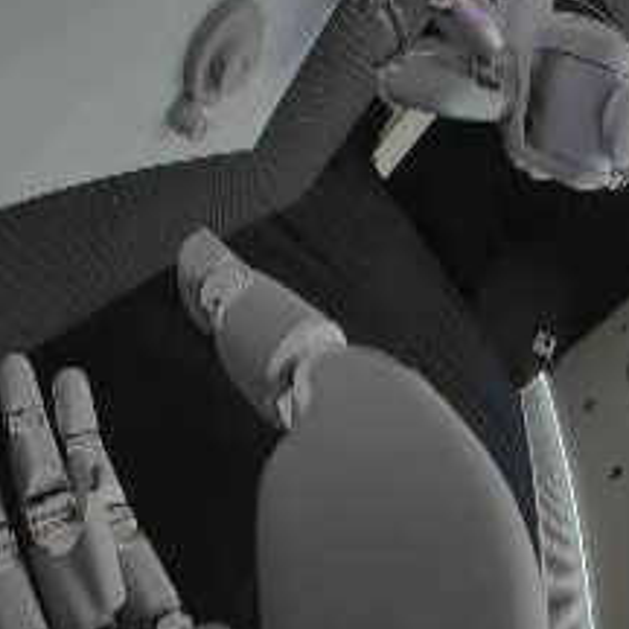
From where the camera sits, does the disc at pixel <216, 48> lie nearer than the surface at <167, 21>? no
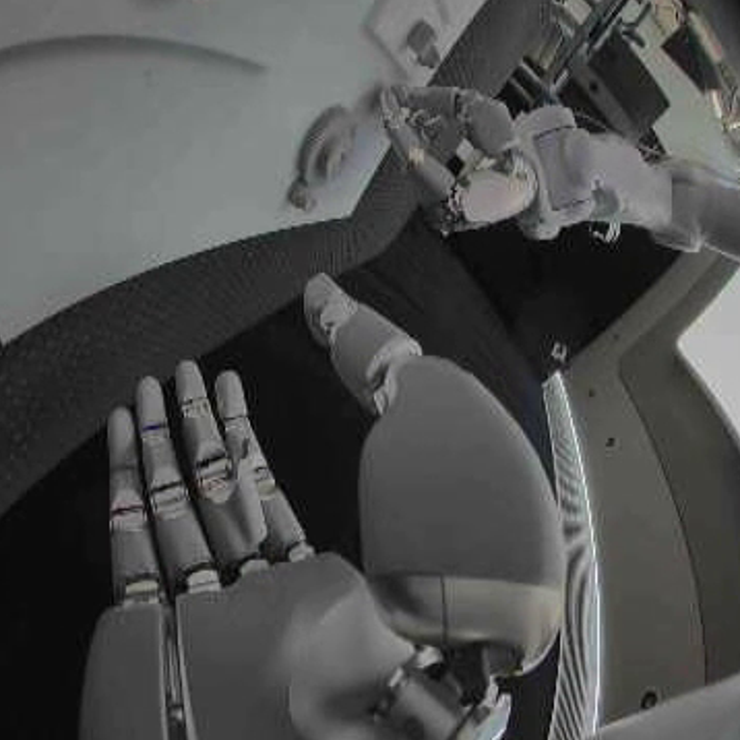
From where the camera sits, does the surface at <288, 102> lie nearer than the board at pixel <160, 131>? no
